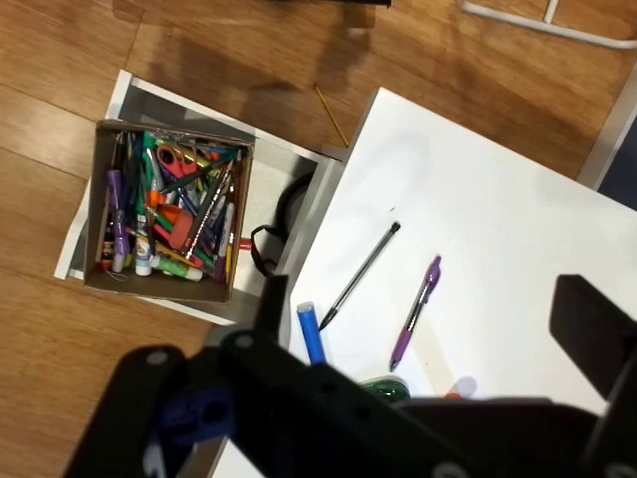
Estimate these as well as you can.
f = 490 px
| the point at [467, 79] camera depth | 1.253 m |
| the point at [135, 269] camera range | 0.742 m |
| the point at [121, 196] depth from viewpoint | 0.696 m |
